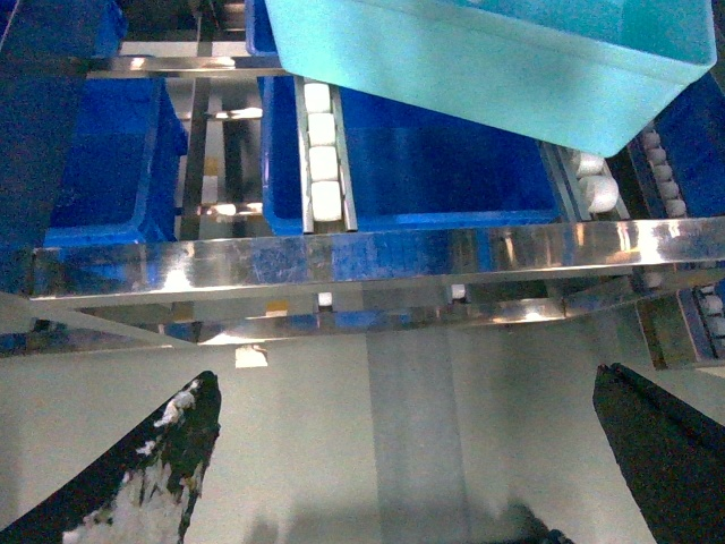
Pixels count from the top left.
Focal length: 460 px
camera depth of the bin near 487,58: 32.9cm
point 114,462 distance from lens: 7.1cm
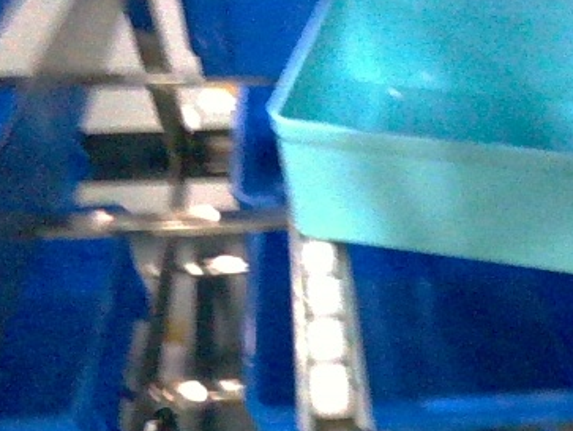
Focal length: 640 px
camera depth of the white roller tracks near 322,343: 39.0cm
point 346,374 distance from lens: 37.1cm
